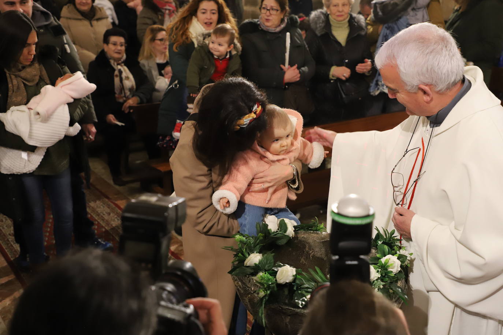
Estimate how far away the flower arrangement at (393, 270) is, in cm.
181.1
